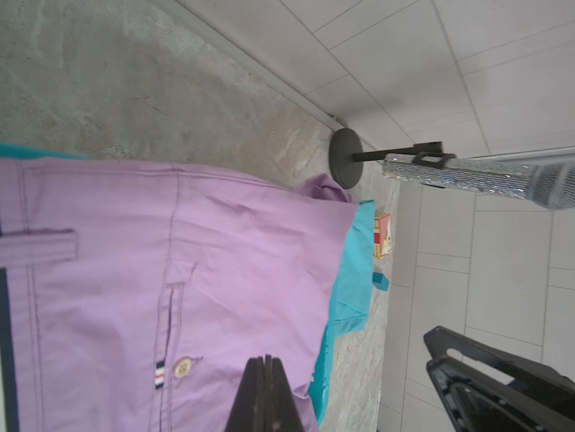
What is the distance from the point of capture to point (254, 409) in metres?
0.07

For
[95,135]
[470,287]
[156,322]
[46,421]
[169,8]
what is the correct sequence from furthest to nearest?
1. [470,287]
2. [169,8]
3. [95,135]
4. [156,322]
5. [46,421]

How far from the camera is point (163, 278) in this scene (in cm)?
16.3

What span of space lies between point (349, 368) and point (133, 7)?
2.248 feet

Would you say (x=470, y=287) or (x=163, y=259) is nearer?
(x=163, y=259)

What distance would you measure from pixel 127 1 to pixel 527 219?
816 millimetres

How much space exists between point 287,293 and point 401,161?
30.3 cm

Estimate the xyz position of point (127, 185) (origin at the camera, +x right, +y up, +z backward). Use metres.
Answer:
(-0.087, 0.015, -0.133)

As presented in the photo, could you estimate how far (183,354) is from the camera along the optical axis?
7.29 inches

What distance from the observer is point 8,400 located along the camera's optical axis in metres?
0.11

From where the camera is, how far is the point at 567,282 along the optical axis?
56.3 cm

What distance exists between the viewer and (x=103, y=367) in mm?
142

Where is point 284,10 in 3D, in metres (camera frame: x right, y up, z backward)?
(-0.004, 0.220, -0.290)

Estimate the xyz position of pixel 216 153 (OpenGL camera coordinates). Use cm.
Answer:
(-8.8, 7.1, -30.7)

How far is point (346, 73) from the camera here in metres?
0.38

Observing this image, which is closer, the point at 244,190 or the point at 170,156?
the point at 244,190

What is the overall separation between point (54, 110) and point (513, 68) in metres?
0.51

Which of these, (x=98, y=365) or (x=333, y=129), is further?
(x=333, y=129)

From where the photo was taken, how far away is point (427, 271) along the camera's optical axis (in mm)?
730

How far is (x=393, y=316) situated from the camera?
76.9 cm

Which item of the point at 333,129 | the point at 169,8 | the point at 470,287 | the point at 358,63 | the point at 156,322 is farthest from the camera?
the point at 470,287

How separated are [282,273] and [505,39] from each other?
34.6 cm

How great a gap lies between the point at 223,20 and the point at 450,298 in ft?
2.50
